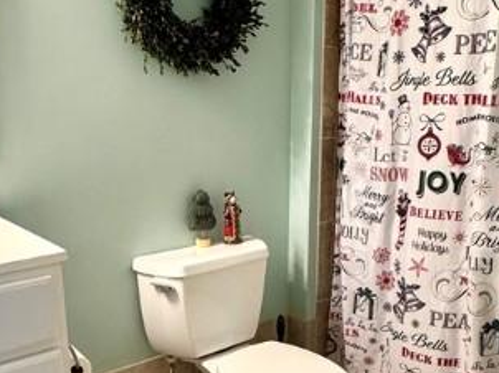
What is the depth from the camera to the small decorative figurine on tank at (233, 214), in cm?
198.5
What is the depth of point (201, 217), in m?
1.94
